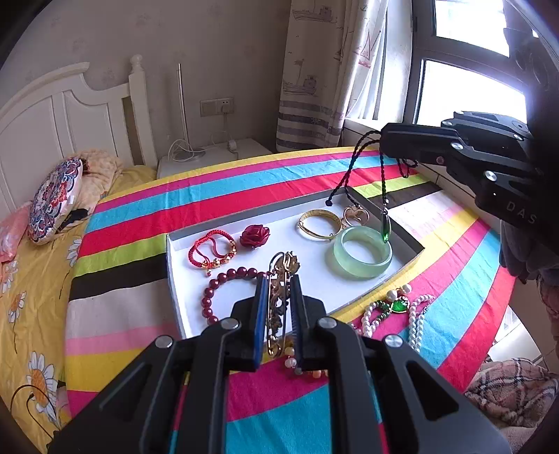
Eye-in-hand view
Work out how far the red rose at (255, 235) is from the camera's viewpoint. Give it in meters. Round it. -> about 0.26 meters
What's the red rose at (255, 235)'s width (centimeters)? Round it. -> about 3 centimeters
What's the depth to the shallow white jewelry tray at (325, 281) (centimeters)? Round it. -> about 24 centimeters
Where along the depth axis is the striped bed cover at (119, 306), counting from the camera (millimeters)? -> about 192 millimeters
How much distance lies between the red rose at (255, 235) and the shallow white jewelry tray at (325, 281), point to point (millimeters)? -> about 98 millimeters
